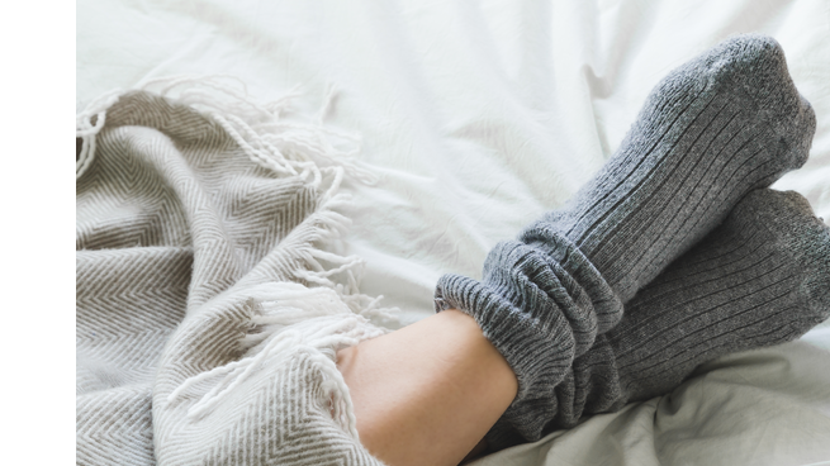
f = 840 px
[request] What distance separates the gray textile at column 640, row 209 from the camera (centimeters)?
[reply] Approx. 58.3 cm
